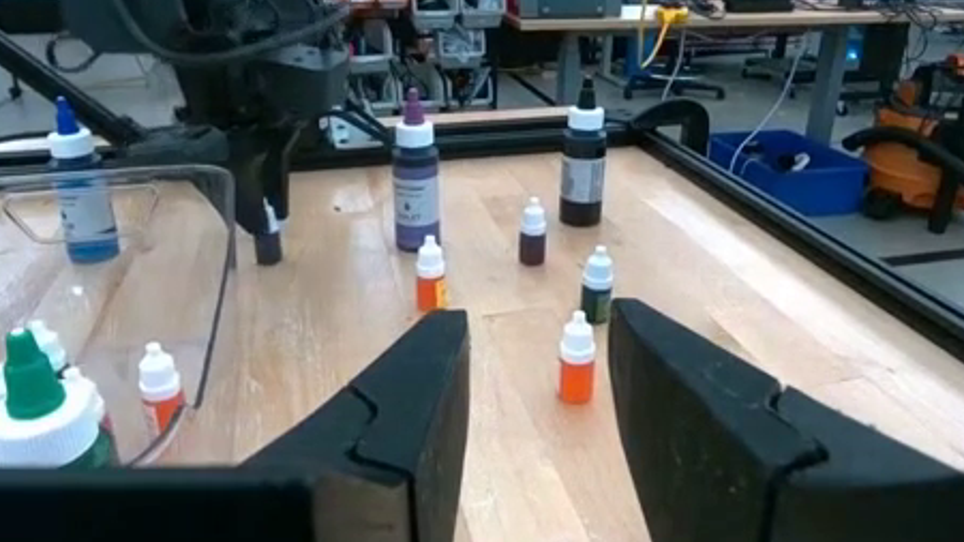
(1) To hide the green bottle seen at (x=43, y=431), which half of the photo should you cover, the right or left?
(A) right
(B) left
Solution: B
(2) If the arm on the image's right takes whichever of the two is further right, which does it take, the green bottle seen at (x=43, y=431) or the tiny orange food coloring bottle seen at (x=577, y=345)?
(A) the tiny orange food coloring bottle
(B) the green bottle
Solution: A
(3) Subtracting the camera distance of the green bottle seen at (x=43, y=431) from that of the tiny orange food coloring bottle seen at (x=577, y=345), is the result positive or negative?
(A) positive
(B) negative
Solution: A
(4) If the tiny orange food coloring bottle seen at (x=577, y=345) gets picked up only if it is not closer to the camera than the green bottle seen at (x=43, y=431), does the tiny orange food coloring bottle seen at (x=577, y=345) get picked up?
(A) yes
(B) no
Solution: A
